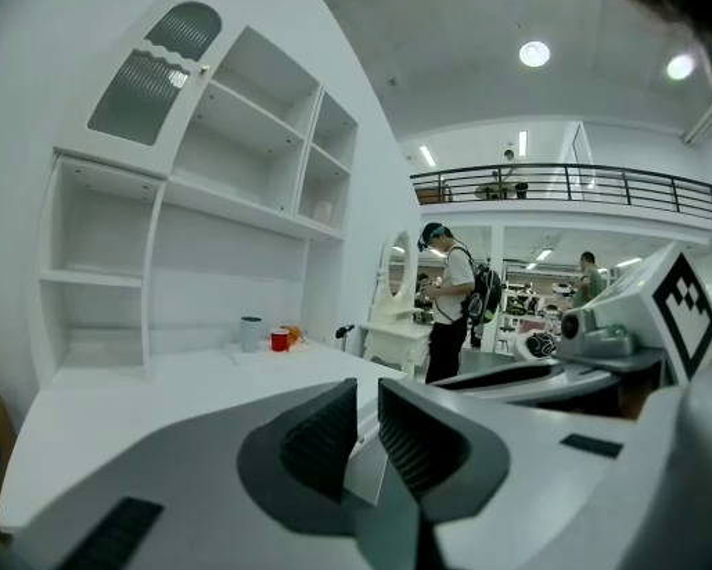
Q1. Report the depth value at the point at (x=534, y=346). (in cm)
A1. Approximately 257.1 centimetres

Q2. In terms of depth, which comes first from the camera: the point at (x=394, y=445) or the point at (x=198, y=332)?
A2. The point at (x=394, y=445)

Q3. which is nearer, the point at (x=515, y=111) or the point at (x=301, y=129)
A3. The point at (x=301, y=129)

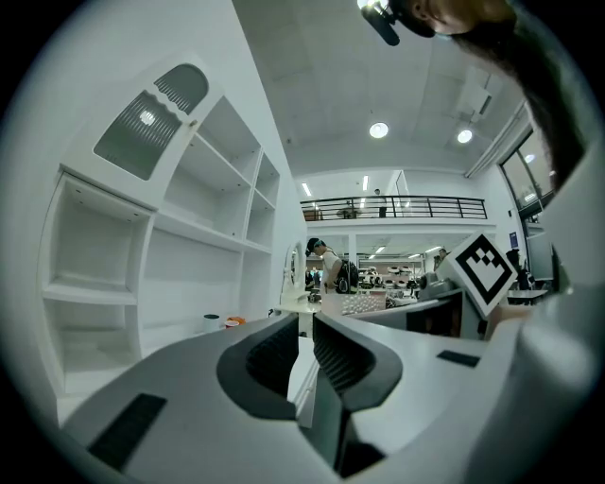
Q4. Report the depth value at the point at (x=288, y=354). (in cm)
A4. Approximately 9.3 centimetres

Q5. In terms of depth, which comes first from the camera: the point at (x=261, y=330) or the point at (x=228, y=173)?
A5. The point at (x=261, y=330)

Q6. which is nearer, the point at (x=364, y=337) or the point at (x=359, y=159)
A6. The point at (x=364, y=337)

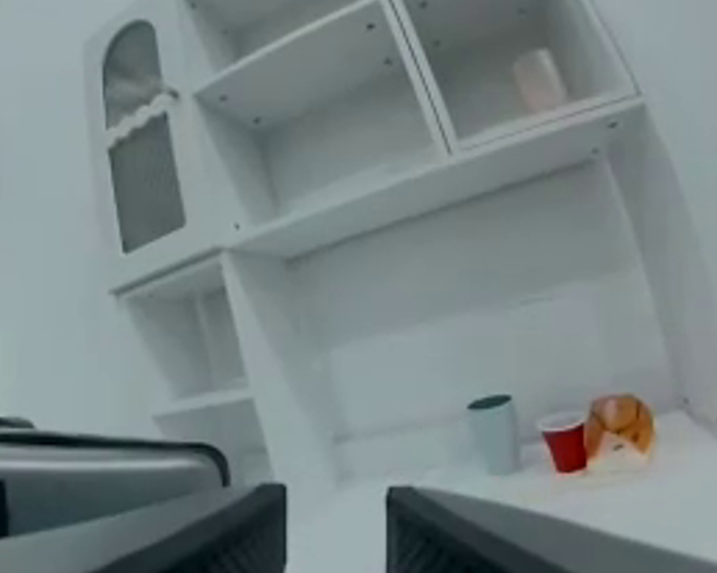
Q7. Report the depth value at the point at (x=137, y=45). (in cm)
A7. Approximately 76.9 centimetres

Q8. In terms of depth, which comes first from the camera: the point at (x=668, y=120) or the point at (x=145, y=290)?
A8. The point at (x=668, y=120)

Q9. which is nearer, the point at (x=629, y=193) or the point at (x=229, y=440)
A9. The point at (x=629, y=193)

